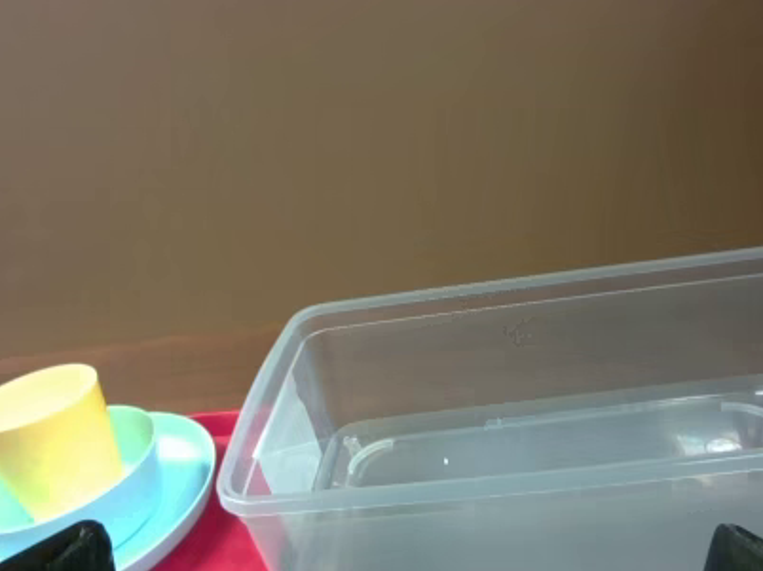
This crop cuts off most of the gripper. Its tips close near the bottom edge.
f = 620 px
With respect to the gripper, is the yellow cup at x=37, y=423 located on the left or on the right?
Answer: left
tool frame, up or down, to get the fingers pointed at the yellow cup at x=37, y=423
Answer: down
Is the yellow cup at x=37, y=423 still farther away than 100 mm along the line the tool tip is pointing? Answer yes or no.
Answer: yes
